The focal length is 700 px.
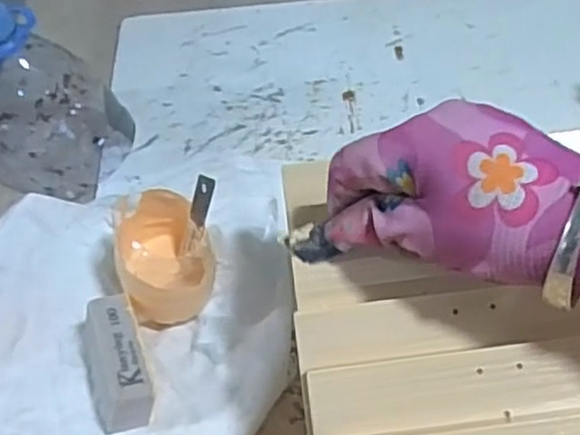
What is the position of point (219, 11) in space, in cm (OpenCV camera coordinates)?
(-6.5, -19.2, 65.5)

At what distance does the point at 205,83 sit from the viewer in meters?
0.588

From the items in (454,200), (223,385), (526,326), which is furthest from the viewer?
(223,385)

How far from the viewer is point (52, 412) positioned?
0.409 m

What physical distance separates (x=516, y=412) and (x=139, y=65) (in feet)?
1.467

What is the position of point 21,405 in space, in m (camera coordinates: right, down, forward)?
(-0.156, 0.110, 0.415)

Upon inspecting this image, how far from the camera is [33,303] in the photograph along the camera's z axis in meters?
0.460

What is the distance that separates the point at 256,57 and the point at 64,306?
269mm

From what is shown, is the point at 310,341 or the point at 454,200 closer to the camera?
the point at 454,200

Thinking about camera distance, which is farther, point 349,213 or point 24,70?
point 24,70

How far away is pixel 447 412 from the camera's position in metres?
0.287

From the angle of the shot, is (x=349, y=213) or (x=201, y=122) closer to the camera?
(x=349, y=213)

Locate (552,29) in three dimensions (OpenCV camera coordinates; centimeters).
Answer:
(22.9, -16.5, 60.1)

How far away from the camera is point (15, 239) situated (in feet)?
1.527

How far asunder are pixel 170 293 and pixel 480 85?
0.309m

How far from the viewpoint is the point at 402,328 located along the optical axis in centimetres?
30.8

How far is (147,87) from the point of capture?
0.586 m

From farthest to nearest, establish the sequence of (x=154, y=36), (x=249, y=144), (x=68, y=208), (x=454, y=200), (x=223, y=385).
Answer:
(x=154, y=36)
(x=249, y=144)
(x=68, y=208)
(x=223, y=385)
(x=454, y=200)

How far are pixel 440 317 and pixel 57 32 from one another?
51.5cm

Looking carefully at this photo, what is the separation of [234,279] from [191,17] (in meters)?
0.313

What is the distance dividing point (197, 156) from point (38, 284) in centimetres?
14.9

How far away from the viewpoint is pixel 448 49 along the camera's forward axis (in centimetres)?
59.0

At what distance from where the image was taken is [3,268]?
0.461 m
